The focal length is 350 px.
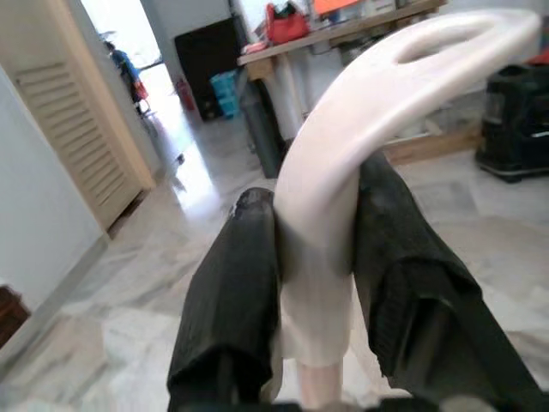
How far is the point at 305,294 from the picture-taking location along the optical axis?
90 mm

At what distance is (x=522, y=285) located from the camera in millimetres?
1019

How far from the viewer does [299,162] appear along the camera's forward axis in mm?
70

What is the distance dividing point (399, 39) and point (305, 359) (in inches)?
3.75

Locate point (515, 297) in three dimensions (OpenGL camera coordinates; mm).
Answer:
(687, -270, -994)

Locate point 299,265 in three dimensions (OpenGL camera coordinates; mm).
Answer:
(6, -15, -82)

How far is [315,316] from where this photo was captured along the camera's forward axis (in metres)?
0.10

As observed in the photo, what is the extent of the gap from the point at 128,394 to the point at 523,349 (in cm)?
111.6

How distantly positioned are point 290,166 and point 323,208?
1.1 centimetres

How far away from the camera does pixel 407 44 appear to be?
0.225 feet

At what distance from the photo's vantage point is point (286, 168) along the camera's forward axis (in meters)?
0.07

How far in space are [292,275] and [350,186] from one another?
29 mm

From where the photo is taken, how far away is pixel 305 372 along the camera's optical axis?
121 mm

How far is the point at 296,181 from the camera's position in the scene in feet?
0.23

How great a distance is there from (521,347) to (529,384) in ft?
3.48

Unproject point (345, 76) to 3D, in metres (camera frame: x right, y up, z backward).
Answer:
(0.014, 0.025, -0.069)

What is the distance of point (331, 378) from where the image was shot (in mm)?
126
